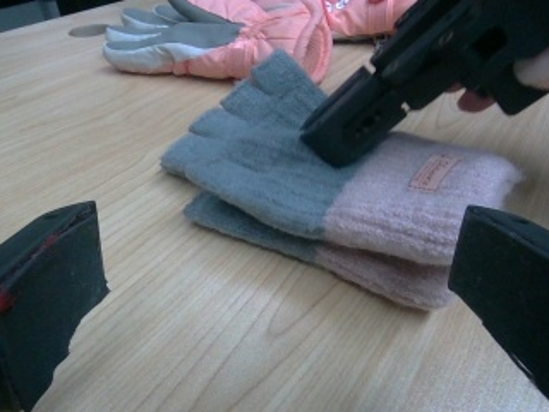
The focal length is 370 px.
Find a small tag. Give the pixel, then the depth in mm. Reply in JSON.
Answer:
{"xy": [440, 172], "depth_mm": 157}

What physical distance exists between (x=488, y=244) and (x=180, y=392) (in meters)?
0.100

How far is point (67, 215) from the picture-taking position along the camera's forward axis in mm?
79

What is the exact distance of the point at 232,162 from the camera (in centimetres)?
18.3

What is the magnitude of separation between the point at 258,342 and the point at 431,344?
0.062 meters

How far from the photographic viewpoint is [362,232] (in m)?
0.144

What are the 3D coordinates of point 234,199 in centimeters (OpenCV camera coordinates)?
(-1.8, -0.3, 16.7)

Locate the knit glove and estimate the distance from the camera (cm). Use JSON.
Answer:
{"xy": [325, 184], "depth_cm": 16.4}

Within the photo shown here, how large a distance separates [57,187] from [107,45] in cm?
17.1

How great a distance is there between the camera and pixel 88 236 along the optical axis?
82mm

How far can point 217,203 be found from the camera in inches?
7.03

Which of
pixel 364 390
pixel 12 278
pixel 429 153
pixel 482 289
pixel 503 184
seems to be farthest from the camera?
pixel 429 153

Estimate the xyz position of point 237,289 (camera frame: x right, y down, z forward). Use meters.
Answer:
(-0.015, 0.034, 0.152)

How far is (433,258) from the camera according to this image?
0.119m

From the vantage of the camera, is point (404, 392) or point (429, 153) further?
point (429, 153)

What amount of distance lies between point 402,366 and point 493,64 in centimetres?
10.8

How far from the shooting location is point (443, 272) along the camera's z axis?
14.1cm

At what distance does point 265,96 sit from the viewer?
20.9 cm

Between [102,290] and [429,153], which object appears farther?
[429,153]
